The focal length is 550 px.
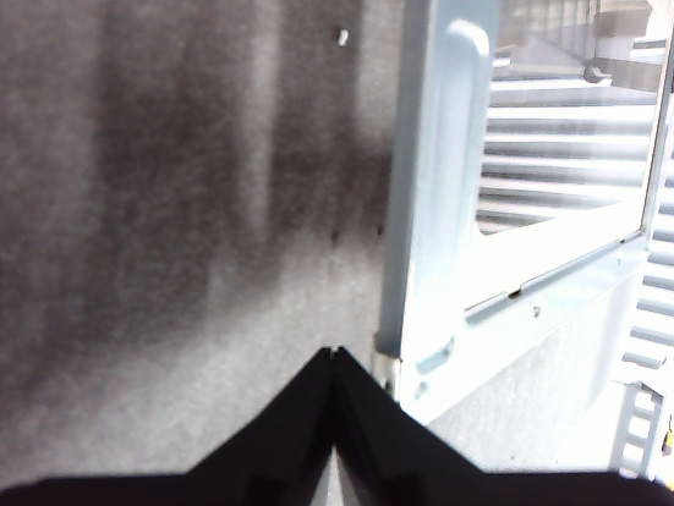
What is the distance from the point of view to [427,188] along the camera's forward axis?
0.106 meters

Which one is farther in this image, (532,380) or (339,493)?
(532,380)

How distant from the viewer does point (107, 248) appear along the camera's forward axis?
0.359 feet

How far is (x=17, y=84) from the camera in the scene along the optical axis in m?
0.091

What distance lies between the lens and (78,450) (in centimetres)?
11.4

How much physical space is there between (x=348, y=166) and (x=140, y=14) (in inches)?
3.01

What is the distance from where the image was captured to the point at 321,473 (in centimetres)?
10.5

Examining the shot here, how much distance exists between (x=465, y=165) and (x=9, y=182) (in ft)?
0.276

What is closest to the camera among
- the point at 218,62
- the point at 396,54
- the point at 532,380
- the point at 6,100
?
the point at 6,100

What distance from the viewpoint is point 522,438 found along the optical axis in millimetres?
394

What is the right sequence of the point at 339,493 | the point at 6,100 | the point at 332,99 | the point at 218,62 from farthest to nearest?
1. the point at 339,493
2. the point at 332,99
3. the point at 218,62
4. the point at 6,100

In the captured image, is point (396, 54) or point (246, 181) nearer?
point (246, 181)

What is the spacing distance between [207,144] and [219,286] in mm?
34

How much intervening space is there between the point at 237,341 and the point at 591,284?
0.528 ft

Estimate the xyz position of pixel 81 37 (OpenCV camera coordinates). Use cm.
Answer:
(-4.5, -3.8, 9.7)

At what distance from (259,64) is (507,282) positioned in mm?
94

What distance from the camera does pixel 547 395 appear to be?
1.389 ft

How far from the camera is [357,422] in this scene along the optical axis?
0.093m

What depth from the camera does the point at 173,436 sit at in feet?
0.438

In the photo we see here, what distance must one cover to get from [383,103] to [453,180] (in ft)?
0.235

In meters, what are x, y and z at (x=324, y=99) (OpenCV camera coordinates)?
(-0.003, -0.042, 0.152)

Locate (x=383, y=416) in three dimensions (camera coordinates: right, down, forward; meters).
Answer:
(0.008, 0.028, 0.095)

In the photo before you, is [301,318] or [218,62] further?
[301,318]
